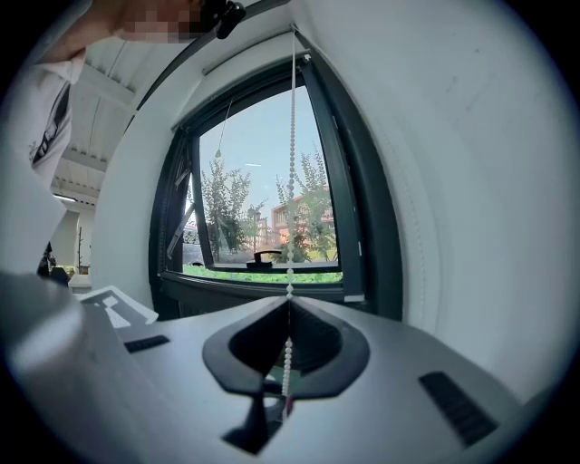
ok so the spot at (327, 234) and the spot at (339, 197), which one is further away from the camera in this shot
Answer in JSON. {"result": "spot at (327, 234)"}
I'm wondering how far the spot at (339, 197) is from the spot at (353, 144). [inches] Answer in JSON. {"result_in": 3.8}
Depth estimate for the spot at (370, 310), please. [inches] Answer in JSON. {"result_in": 7.5}
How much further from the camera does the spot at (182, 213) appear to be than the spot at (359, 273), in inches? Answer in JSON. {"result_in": 14.8}
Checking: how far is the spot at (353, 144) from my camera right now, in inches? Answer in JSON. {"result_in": 7.8}
